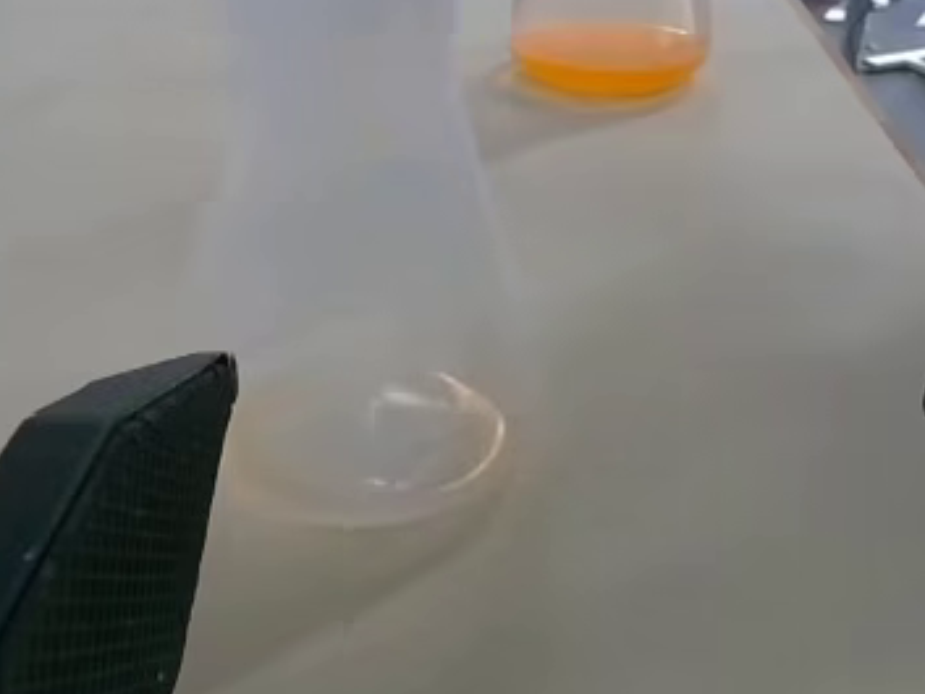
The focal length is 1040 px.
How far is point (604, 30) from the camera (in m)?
0.45
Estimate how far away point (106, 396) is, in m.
0.09
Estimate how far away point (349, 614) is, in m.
0.20
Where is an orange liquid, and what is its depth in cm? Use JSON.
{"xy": [619, 58], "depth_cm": 45.2}
